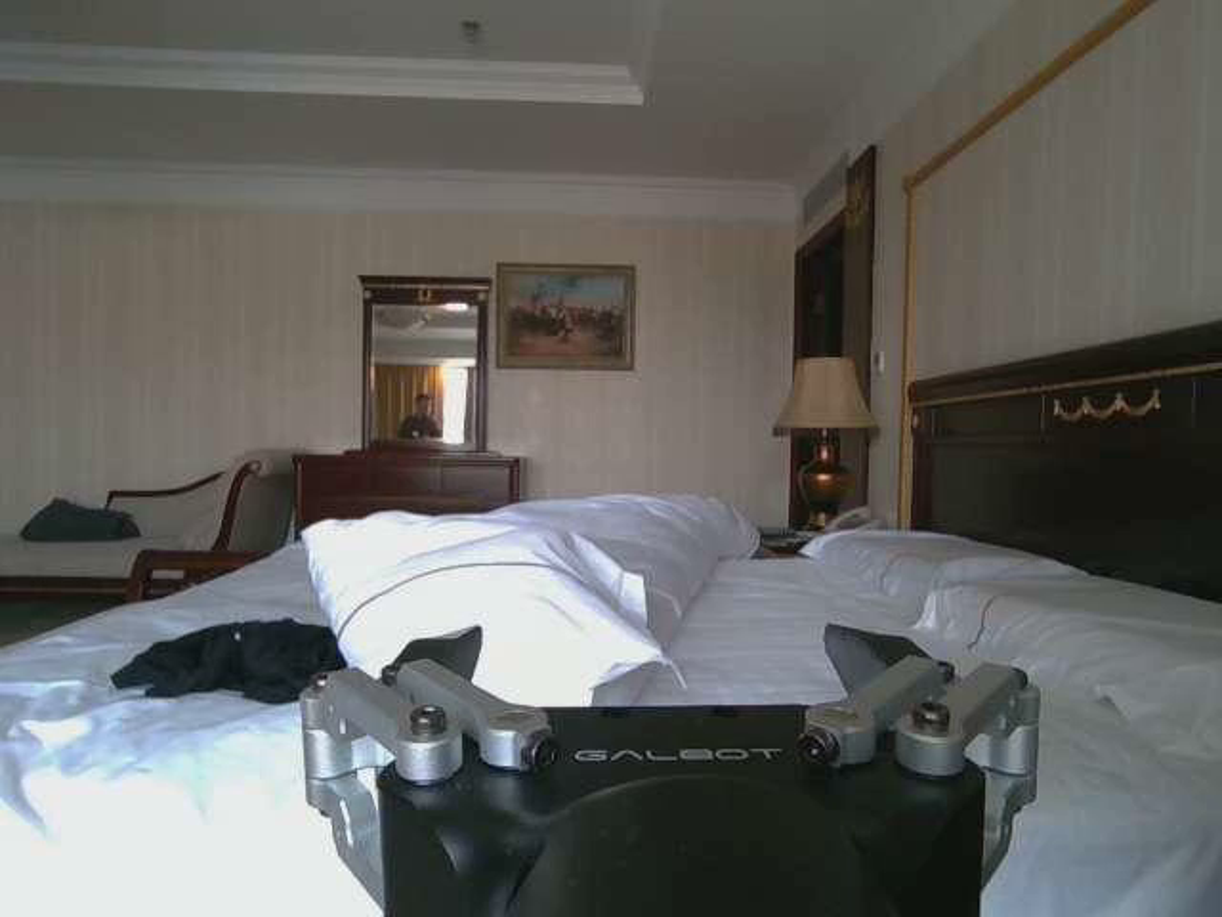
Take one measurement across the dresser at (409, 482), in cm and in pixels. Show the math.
Real size ≈ 113.4 cm
Opposite edges: (296, 492), (521, 474)
Size in pixels = sqrt((521 - 296)^2 + (492 - 474)^2) = 226 px
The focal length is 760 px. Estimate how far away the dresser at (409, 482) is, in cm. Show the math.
Depth = focal length * real size / size in pixels = 760 * 113.4 / 226 = 381.3 cm
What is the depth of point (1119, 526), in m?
1.655
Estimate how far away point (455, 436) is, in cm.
425.2
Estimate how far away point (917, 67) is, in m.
2.737
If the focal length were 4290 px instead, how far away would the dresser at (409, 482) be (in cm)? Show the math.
Depth = focal length * real size / size in pixels = 4290 * 113.4 / 226 = 2152.6 cm
